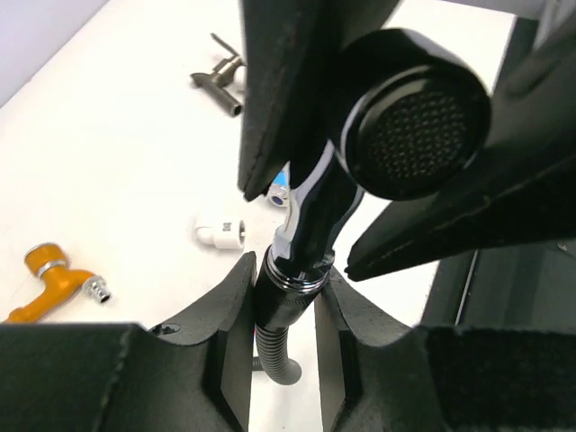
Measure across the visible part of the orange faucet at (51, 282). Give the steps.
Real span ≈ 7.6 cm
Opposite edges: (40, 244), (58, 307)
Span in the image = sqrt((58 - 40)^2 + (307 - 244)^2) = 66 px
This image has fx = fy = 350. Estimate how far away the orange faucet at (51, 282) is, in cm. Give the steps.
Depth = focal length * real span / span in the image = 350 * 7.6 / 66 = 40.3 cm
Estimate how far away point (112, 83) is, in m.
0.566
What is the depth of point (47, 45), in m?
0.598
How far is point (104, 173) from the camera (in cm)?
48.9
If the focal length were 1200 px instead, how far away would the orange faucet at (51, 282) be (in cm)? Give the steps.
Depth = focal length * real span / span in the image = 1200 * 7.6 / 66 = 138.2 cm
